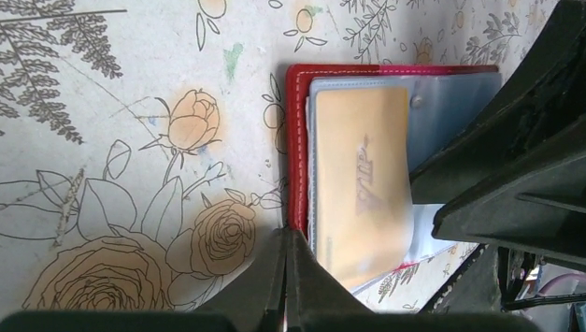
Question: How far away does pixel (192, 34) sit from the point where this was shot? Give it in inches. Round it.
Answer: 5 in

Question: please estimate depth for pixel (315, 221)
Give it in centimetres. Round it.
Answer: 15 cm

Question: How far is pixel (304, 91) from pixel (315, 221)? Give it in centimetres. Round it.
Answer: 5 cm

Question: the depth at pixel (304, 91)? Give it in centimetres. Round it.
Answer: 14 cm

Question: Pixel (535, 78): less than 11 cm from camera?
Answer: no

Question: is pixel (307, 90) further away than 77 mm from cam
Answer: yes

